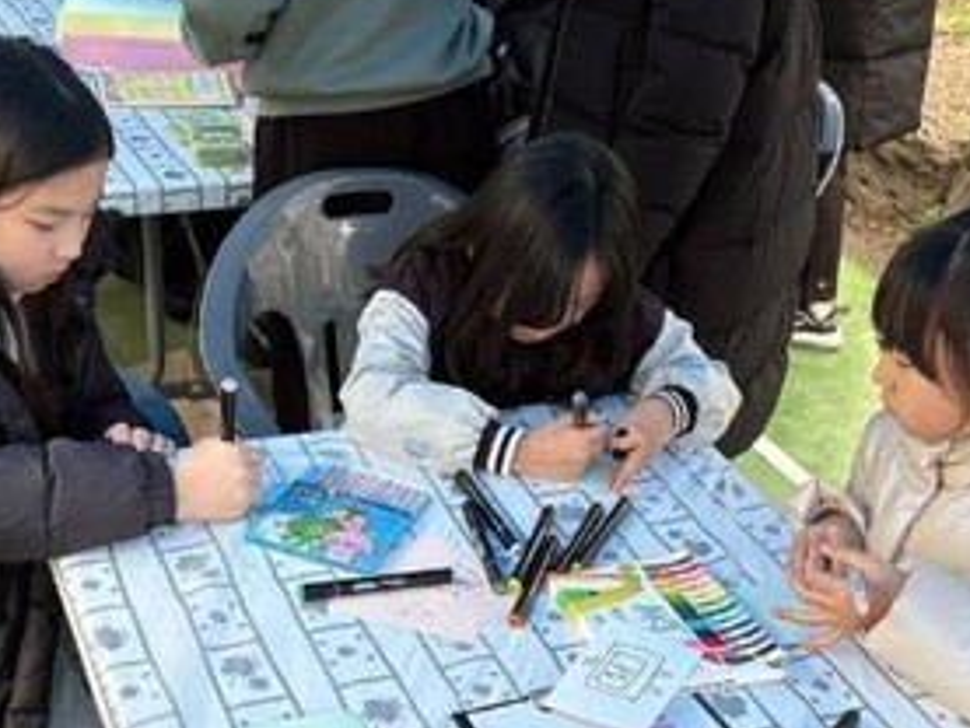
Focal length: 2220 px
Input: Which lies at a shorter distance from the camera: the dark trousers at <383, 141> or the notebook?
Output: notebook
